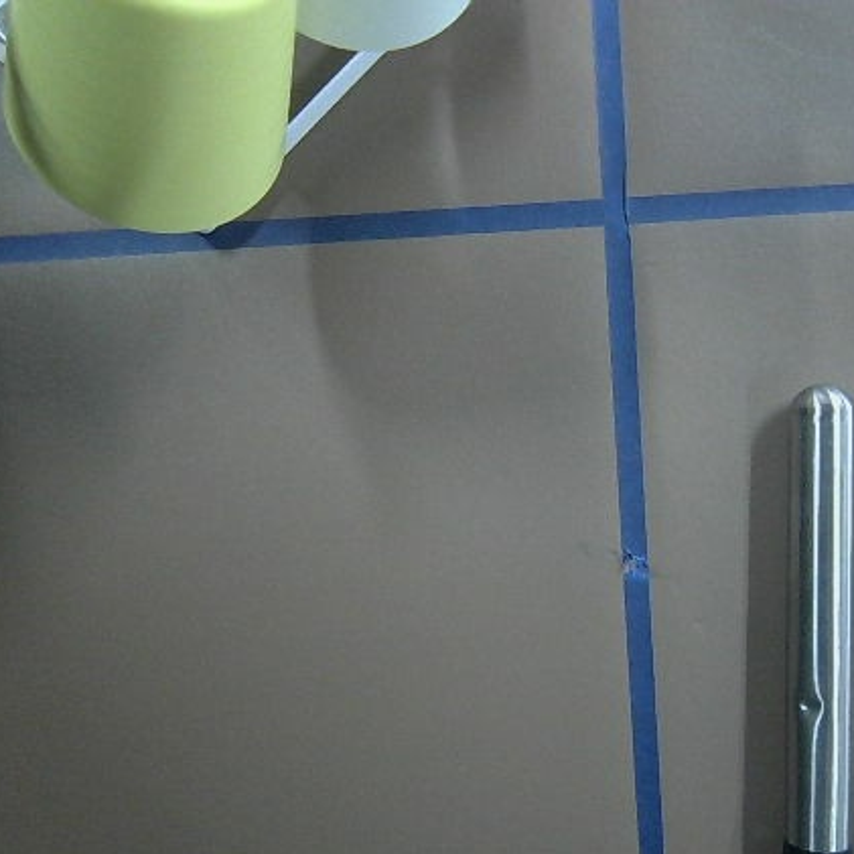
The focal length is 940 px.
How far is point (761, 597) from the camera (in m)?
0.367
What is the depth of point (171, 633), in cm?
36.4
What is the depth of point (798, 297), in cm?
35.7
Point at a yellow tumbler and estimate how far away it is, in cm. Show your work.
Pixel: (145, 106)
Edge pixels: (5, 115), (287, 115)
Apparent size = 287 - 5 = 282 px
Actual size ~ 7.1 cm
Distance from the camera = focal length * actual size / apparent size = 940 * 7.1 / 282 = 23.7 cm
